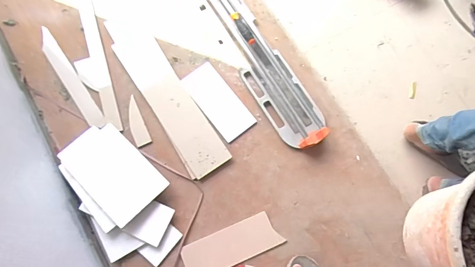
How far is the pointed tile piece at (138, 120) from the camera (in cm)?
99.1
